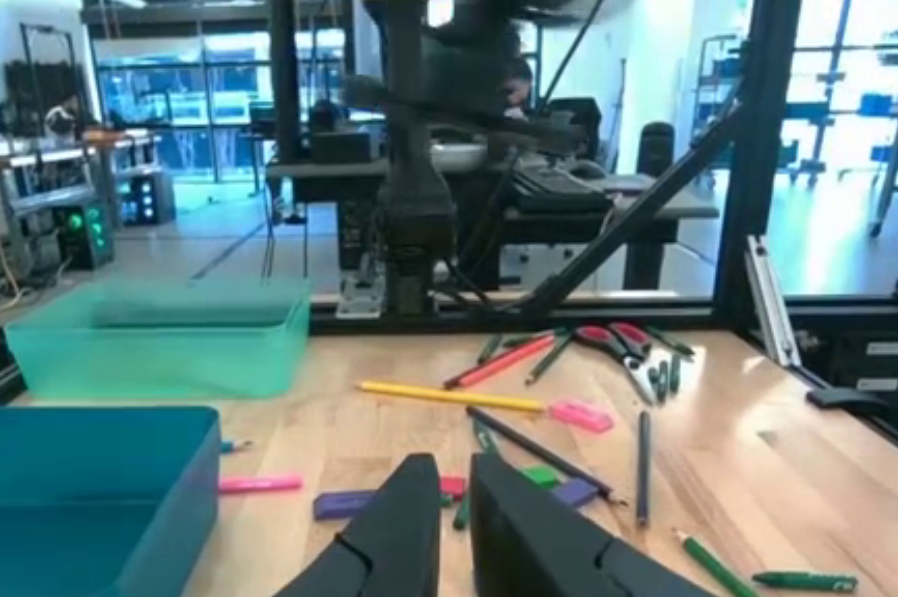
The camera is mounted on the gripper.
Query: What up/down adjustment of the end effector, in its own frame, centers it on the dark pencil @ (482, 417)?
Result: The TCP, moving up or down in the gripper's frame to center on the dark pencil @ (482, 417), needs to go 17 centimeters down.
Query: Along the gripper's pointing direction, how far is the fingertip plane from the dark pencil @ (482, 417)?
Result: The along-axis distance from the fingertips to the dark pencil @ (482, 417) works out to 41 centimeters.
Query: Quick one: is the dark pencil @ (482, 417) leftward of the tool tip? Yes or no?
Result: no
